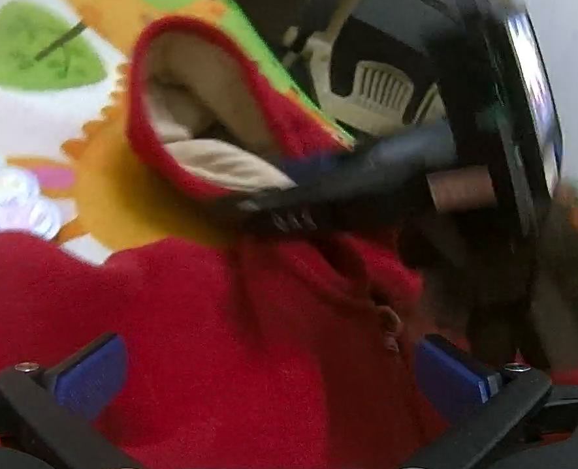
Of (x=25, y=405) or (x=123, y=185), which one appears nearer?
(x=25, y=405)

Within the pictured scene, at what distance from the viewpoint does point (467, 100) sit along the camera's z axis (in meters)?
0.159

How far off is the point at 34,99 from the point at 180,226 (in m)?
0.176

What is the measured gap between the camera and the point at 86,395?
0.110 m

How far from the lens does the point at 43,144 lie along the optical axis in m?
0.302

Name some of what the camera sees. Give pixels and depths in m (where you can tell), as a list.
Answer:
- hood (204, 117): 0.325 m
- red fleece hoodie (204, 312)
- beige chair (373, 77): 1.150 m

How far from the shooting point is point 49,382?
9.5 centimetres

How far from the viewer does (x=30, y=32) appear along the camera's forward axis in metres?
0.402

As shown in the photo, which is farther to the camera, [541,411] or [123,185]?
[123,185]

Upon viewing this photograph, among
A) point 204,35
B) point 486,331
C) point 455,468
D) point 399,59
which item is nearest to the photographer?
point 455,468

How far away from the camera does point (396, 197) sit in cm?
19.5

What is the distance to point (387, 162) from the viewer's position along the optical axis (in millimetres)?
203

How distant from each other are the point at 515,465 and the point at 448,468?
0.010m

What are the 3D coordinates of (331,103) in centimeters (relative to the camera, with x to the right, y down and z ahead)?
(9.9, -30.2, 109.6)

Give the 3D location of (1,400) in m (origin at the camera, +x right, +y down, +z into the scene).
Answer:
(-0.055, 0.033, 0.079)

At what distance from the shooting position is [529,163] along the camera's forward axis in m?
0.167

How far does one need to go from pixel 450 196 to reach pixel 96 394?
0.142 metres

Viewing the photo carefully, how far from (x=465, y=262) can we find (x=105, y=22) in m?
0.494
